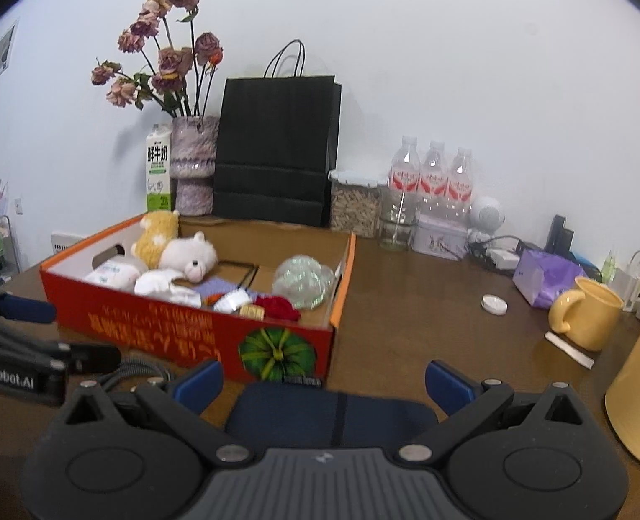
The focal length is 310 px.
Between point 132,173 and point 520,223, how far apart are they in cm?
110.9

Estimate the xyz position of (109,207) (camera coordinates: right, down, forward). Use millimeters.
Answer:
(-729, -200, 891)

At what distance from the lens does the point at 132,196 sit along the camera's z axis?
33.66 inches

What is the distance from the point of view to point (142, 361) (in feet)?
0.732

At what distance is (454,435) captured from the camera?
57 mm

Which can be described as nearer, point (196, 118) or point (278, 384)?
point (278, 384)

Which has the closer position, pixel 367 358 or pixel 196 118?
pixel 367 358

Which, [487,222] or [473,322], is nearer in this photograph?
[473,322]

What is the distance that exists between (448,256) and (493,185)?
234mm

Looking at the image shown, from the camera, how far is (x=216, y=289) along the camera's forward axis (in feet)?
1.208

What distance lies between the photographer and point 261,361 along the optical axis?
22.1 centimetres

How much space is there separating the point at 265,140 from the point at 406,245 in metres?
0.358

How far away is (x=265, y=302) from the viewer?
0.288 m

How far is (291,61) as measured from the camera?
2.085 ft

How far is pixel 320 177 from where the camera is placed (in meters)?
0.608

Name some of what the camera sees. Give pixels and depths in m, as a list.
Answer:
- small white cap (494, 303): 0.398 m
- brown tabletop (408, 303): 0.396 m
- yellow mug (588, 315): 0.303 m
- dark navy pouch (325, 412): 0.182 m
- red cardboard box (165, 320): 0.221 m
- purple cloth (218, 287): 0.372 m

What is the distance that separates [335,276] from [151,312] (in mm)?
241

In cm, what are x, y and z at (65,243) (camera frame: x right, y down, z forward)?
(-107.6, -10.0, 99.5)
